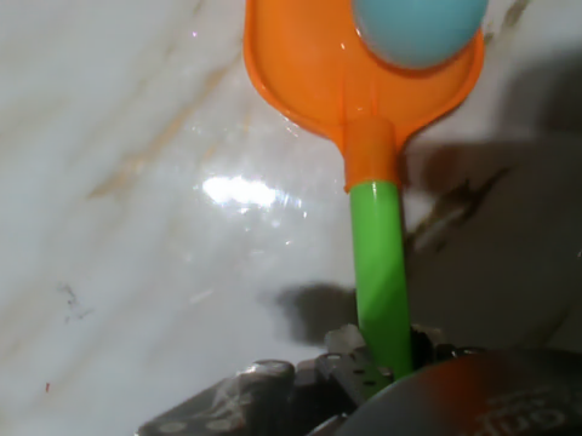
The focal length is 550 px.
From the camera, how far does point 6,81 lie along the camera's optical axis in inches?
11.29

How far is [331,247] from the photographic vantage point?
286 mm

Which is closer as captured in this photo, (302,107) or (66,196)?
(302,107)

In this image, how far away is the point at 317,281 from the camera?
0.287 meters

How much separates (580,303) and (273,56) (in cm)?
19.8

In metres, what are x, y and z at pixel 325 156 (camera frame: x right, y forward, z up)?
(0.018, 0.283, 0.032)

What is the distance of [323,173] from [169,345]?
123 millimetres

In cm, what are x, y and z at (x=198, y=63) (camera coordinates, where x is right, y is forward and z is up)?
(-4.8, 28.3, 7.9)

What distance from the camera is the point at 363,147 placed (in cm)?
21.3

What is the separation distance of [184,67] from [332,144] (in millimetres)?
86

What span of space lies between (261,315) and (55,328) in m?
0.111

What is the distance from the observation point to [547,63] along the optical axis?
0.276m

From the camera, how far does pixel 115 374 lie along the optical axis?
294 mm

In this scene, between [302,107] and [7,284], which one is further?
[7,284]

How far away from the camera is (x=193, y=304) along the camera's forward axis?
290mm

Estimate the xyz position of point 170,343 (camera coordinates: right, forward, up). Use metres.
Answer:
(-0.064, 0.292, -0.067)

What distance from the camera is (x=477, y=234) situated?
28.2 centimetres

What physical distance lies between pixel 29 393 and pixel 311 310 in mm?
159

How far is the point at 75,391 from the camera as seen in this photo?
29.5cm

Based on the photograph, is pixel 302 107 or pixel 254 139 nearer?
pixel 302 107

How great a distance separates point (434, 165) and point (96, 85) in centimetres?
17.9
